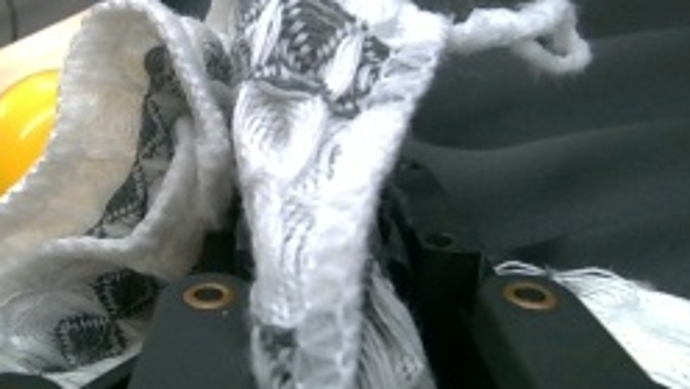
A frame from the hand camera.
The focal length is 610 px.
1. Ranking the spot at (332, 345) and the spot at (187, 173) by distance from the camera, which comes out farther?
The spot at (187, 173)
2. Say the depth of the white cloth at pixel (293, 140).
About 7.7 cm
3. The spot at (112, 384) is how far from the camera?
About 6.8 cm
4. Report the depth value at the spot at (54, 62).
About 34.6 cm
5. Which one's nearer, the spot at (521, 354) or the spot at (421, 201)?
The spot at (521, 354)
